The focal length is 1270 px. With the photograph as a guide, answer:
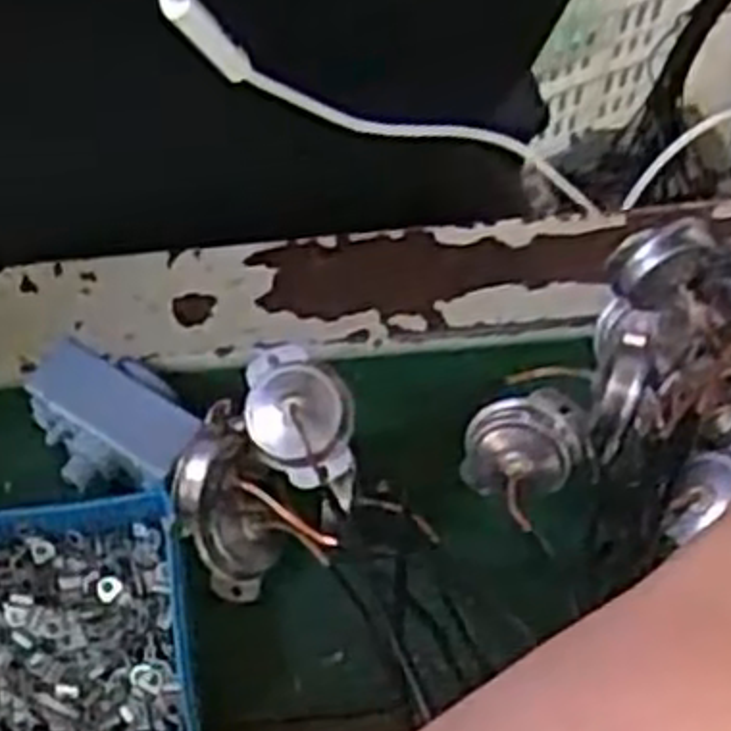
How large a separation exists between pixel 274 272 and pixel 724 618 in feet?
0.678

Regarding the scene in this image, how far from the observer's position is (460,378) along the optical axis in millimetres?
356

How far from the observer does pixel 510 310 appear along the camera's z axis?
0.365 metres

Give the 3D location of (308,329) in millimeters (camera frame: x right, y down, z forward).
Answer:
(-16, -10, 362)

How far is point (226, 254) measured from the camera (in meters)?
0.374

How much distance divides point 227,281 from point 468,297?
7.0 cm

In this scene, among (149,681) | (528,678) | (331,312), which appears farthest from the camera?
(331,312)

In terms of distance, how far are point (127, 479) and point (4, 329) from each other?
6.3 cm

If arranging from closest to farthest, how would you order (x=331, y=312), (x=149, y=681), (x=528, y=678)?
(x=528, y=678), (x=149, y=681), (x=331, y=312)

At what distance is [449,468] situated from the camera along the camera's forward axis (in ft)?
1.144

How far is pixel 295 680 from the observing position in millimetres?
325

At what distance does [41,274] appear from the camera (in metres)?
0.370

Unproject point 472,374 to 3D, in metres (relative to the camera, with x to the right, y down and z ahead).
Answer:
(0.030, 0.003, 0.356)

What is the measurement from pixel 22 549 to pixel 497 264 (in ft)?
0.512

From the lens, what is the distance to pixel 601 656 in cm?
19.4

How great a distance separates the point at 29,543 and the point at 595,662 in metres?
0.179

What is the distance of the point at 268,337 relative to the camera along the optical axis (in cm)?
36.2

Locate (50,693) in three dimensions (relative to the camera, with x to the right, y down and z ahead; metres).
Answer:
(-0.079, 0.083, 0.311)

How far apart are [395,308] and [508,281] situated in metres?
0.034

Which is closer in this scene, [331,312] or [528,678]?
[528,678]

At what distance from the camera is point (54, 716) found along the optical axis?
0.308 m

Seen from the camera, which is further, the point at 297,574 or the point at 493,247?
the point at 493,247

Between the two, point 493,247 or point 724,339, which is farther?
point 493,247
